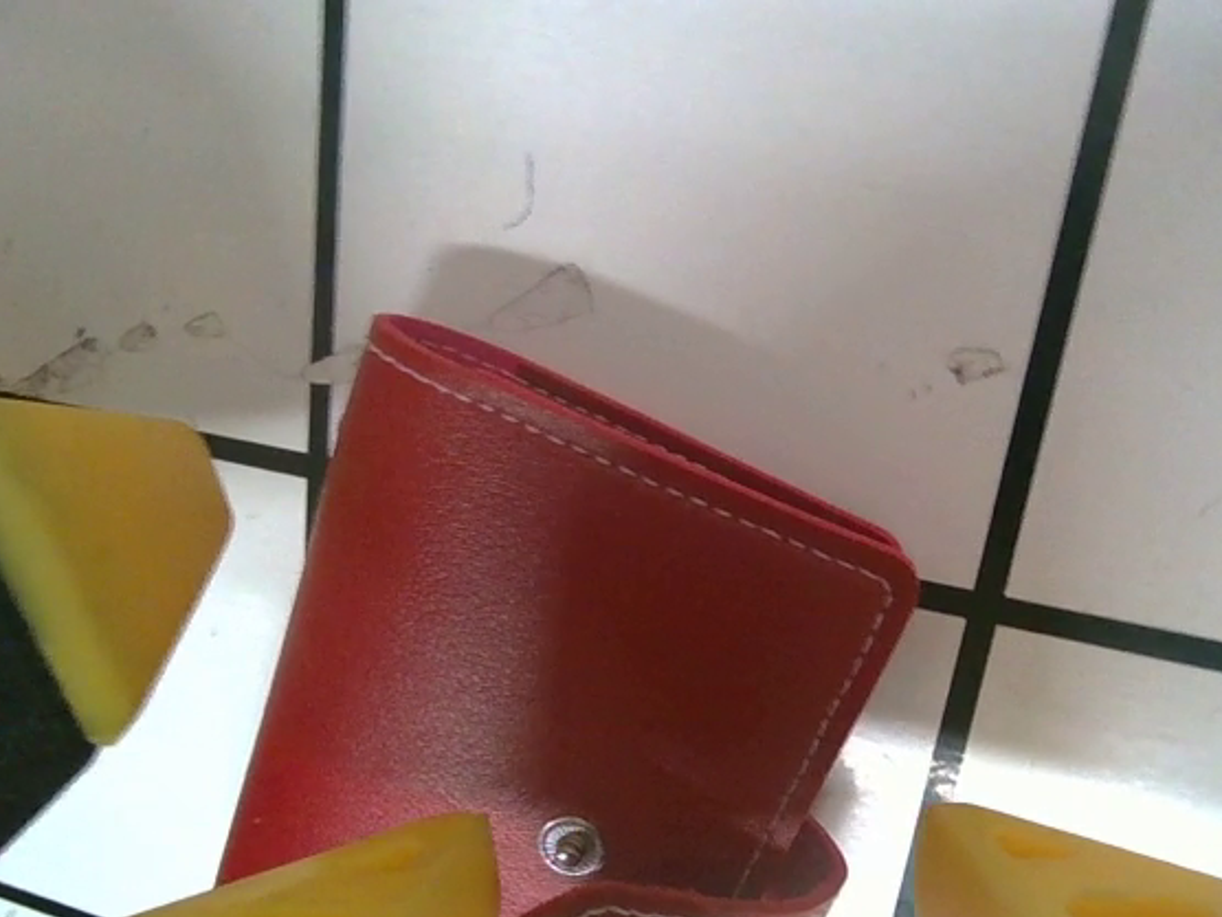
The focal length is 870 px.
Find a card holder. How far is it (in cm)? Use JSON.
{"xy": [579, 663], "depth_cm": 10.3}
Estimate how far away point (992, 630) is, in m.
0.113
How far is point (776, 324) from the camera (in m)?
0.111
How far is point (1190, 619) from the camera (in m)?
0.107
